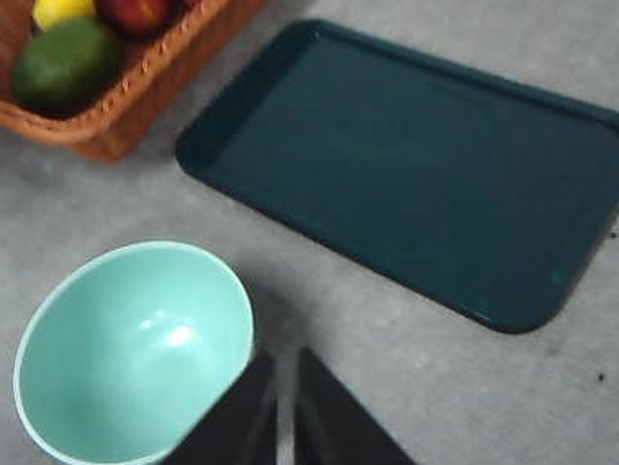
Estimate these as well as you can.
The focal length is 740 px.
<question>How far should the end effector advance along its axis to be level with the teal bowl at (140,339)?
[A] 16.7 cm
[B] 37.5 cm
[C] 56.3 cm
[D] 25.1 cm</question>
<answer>D</answer>
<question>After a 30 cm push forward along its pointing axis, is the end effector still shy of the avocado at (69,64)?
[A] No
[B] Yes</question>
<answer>B</answer>
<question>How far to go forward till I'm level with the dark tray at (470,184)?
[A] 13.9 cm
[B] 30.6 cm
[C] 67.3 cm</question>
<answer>B</answer>
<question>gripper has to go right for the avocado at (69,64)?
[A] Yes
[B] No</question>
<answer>B</answer>
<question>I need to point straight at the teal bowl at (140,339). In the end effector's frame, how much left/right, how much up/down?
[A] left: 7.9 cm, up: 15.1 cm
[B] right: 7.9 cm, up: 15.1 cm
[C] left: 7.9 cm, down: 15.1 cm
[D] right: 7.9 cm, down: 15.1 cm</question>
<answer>C</answer>
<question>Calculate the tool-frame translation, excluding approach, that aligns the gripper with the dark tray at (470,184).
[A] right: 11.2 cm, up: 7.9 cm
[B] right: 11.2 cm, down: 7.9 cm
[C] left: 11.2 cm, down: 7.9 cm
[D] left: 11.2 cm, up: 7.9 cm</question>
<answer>B</answer>
